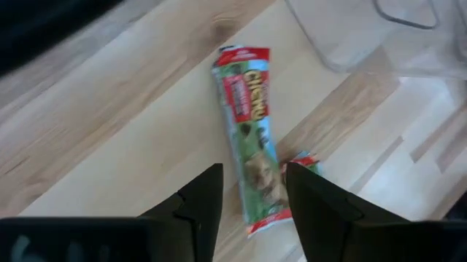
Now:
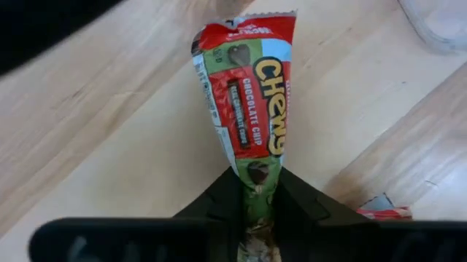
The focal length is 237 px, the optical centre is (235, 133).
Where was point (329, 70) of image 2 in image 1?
[275, 77]
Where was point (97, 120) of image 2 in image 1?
[136, 100]
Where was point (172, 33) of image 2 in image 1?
[186, 50]
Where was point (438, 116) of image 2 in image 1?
[335, 107]
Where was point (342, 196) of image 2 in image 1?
[284, 154]
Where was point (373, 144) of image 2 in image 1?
[300, 122]
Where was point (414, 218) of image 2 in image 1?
[326, 170]
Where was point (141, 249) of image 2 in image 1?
on the gripper
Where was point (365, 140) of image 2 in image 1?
[296, 120]
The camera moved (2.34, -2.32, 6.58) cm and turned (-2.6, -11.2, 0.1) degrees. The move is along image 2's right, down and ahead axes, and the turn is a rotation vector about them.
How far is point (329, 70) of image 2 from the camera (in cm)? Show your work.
Match in image 1: (275, 77)
Lens distortion: small
With the camera's turn undone = (275, 77) rotated by (2.6, 11.2, -0.1) degrees = (326, 62)
Shift in y = 62 - 70 = -8 px, too small to triangulate
Depth by eye: about 10.7 cm
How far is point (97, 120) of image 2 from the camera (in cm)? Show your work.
Match in image 1: (136, 100)
Lens distortion: small
With the camera's turn undone = (136, 100) rotated by (2.6, 11.2, -0.1) degrees = (186, 91)
Shift in x = 186 - 97 = 89 px
Pixels from centre = 186 - 235 = -49 px
Depth = (focal length * move right - pixels from centre * move ahead) / shift = (237 * 2.34 - (-49) * 6.58) / 89 = (554.58 - (-322.42)) / 89 = 877 / 89 = 9.9 cm
